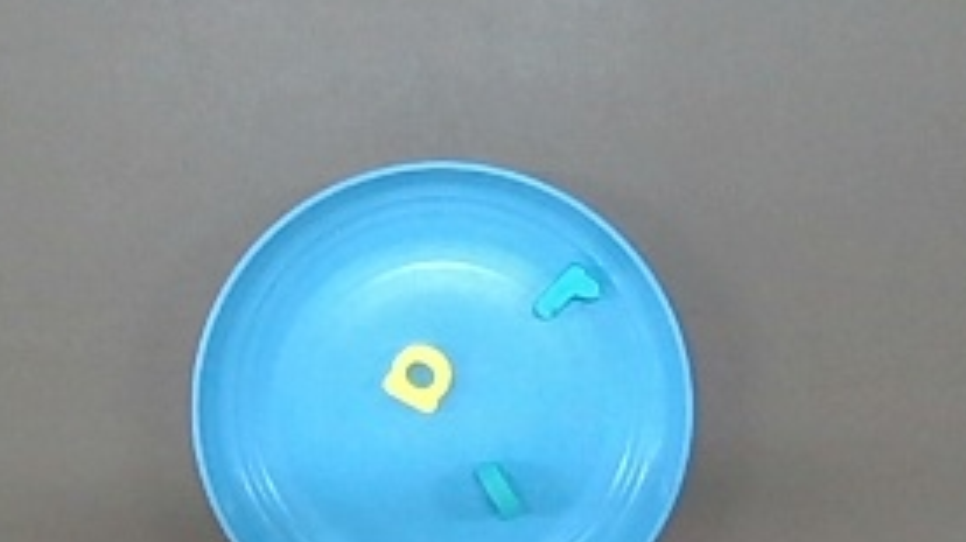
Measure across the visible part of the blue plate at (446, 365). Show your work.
Physical size ≈ 19.6 cm
Edge pixels: (194, 409), (691, 409)
Size in the image = 691 − 194 = 497 px
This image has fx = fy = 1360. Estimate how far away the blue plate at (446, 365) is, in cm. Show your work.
Depth = focal length × physical size ÷ size in the image = 1360 × 19.6 ÷ 497 = 53.6 cm
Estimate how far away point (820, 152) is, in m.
0.542
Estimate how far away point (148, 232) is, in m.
0.551
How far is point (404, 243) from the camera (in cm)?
54.2
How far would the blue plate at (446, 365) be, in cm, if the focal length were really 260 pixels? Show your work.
Depth = focal length × physical size ÷ size in the image = 260 × 19.6 ÷ 497 = 10.3 cm
